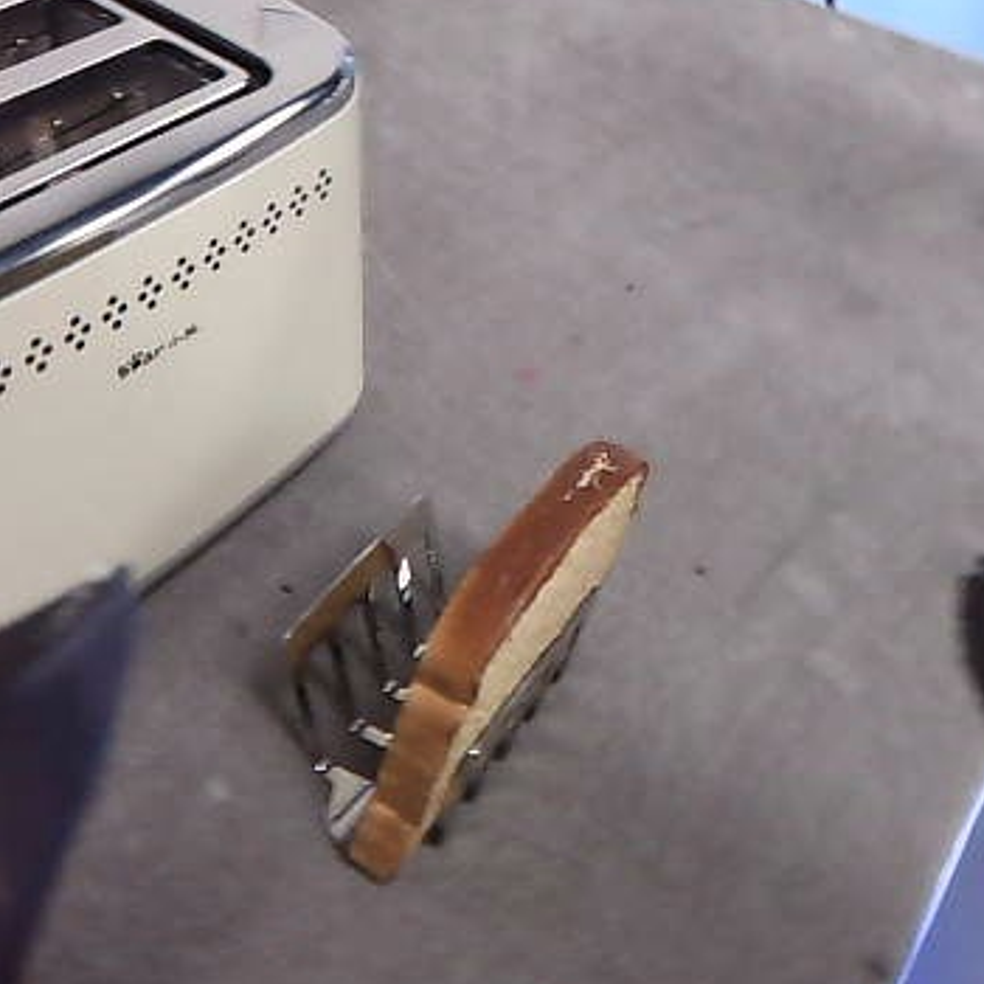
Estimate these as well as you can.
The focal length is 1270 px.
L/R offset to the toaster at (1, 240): left 16 cm
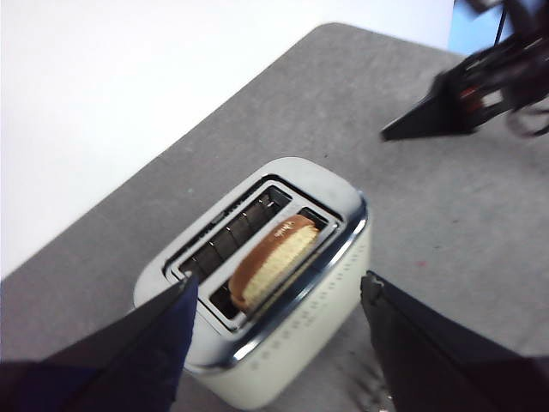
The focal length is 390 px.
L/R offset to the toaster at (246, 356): left 3 cm
